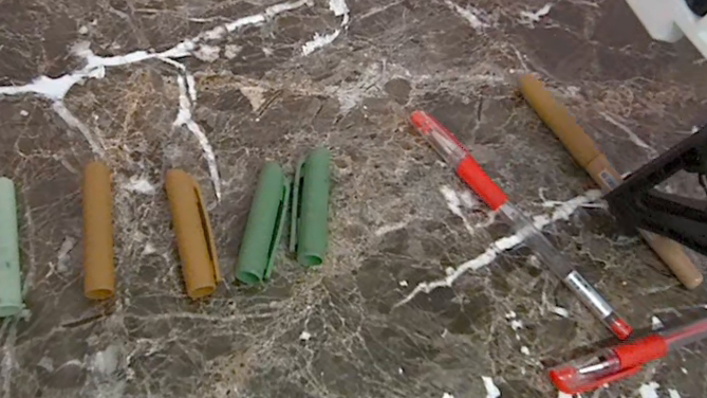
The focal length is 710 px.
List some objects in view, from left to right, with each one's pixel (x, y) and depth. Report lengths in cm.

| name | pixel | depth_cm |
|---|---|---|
| brown pen barrel | [97, 209] | 31.9 |
| brown pen barrel | [190, 220] | 33.1 |
| light green pen barrel | [261, 239] | 33.3 |
| light green pen barrel | [312, 194] | 35.1 |

